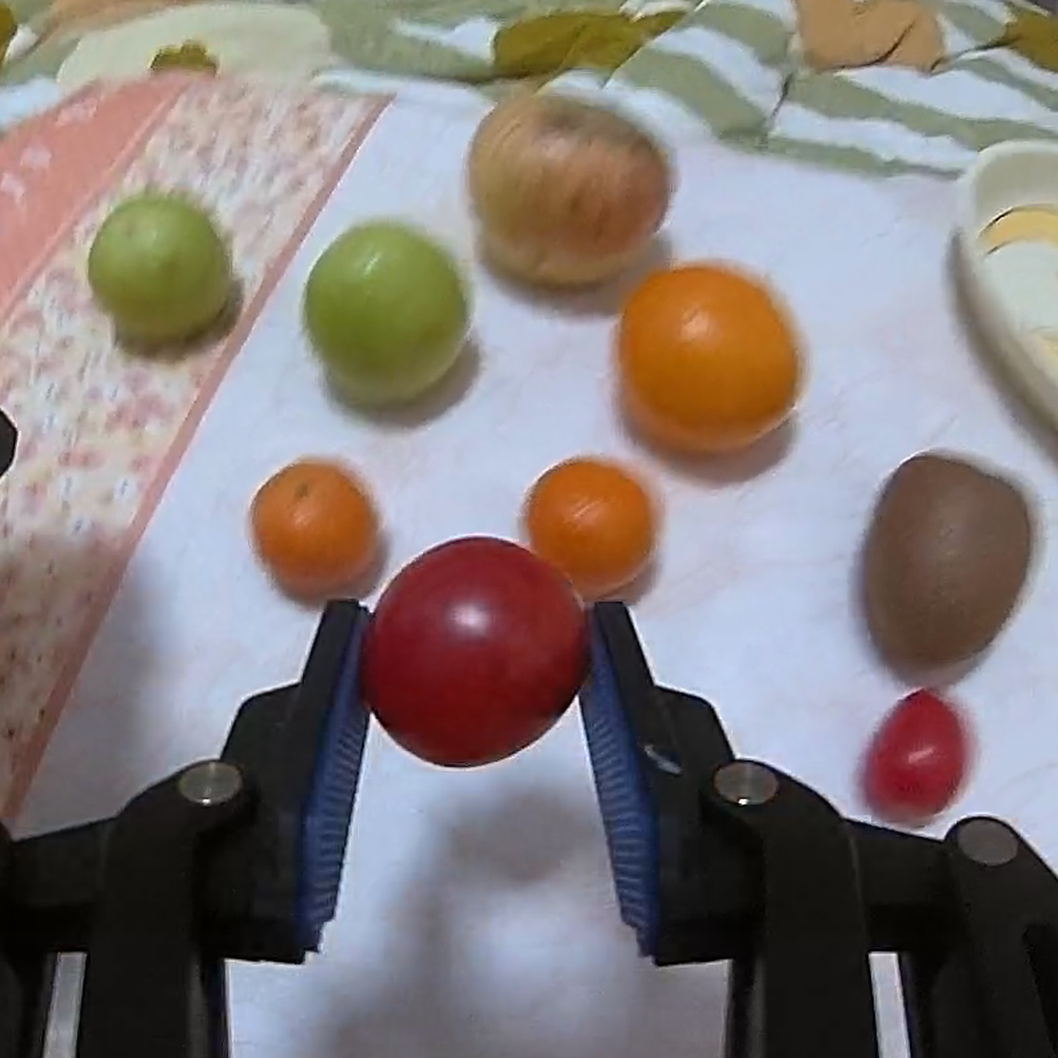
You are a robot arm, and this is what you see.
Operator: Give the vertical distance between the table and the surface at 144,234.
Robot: 4.3 cm
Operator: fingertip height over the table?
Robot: 8.4 cm
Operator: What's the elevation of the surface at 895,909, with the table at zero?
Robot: 13.4 cm
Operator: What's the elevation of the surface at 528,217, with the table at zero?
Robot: 4.0 cm
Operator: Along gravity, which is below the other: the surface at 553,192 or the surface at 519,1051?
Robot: The surface at 519,1051
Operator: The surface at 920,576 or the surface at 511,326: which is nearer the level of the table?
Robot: The surface at 511,326
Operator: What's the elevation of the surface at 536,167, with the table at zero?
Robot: 5.5 cm
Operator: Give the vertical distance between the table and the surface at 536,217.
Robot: 4.1 cm
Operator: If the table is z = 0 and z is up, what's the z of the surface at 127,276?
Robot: 3.5 cm
